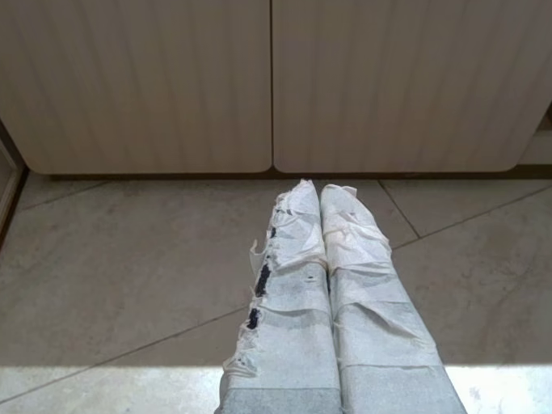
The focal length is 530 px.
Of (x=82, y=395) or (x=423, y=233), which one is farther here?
(x=423, y=233)

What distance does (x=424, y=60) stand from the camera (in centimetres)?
73.6

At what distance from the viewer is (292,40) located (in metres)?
0.711

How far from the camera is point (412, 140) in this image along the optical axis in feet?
2.826

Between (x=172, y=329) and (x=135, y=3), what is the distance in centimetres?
46.0

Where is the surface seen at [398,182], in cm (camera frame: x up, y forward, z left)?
(4.5, 97.7, -22.6)

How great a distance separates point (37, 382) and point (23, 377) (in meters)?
0.024

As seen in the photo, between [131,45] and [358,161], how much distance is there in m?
0.405

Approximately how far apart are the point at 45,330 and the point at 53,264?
4.84 inches

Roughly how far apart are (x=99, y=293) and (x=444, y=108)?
2.003 ft

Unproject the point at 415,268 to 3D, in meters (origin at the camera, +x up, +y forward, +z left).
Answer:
(-0.101, 0.867, -0.230)

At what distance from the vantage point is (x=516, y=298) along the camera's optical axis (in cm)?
82.8

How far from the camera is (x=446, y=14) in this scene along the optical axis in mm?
682

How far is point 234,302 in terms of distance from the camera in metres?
0.828

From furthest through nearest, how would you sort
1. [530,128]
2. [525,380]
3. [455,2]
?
[530,128], [525,380], [455,2]

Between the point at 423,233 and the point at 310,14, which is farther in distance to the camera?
the point at 423,233

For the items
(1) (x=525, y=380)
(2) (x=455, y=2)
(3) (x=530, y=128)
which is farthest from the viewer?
(3) (x=530, y=128)

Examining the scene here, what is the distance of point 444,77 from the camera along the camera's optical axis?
759 mm

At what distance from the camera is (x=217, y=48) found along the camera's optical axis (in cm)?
72.1

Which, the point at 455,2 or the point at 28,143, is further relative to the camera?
the point at 28,143

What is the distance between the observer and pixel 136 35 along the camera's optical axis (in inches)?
27.80

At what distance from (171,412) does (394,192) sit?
21.16 inches

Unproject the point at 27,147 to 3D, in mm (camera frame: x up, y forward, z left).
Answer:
(98, 882, 414)
